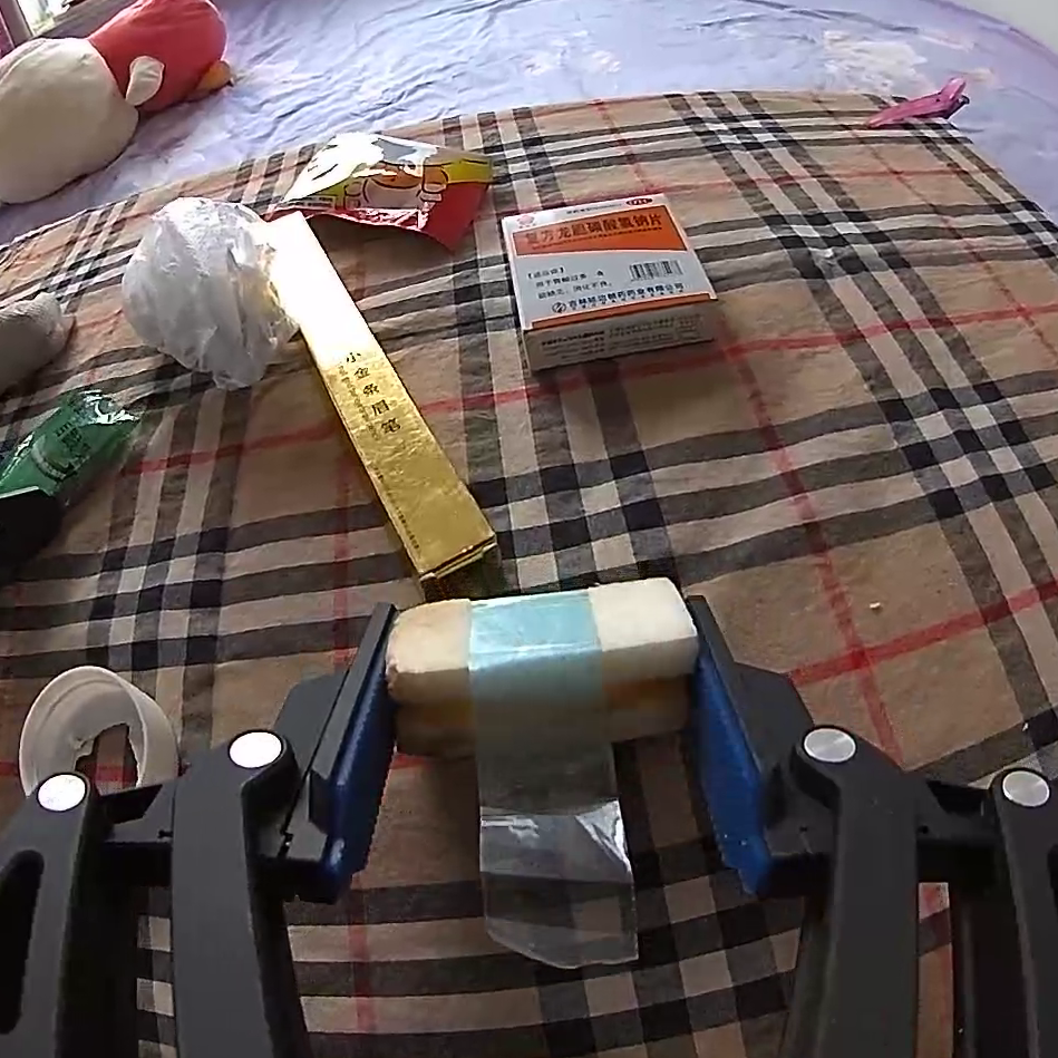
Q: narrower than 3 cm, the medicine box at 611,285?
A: No.
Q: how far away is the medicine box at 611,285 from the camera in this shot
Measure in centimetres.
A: 17.0
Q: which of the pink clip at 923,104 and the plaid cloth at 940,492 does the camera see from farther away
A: pink clip
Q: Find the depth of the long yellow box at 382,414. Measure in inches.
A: 6.1
